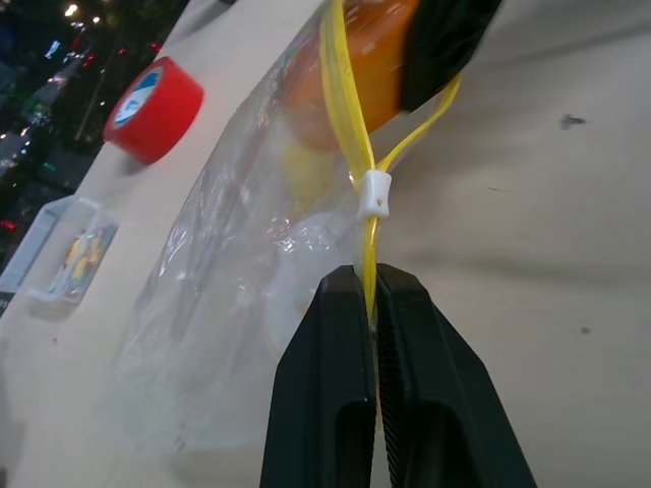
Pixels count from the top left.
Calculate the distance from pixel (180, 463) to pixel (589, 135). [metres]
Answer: 0.220m
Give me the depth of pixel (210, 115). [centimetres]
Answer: 38.6cm
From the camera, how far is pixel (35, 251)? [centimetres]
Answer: 43.0cm
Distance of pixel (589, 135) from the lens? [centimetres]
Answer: 13.9cm
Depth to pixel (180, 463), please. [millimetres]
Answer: 189mm
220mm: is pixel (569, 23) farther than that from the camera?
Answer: No
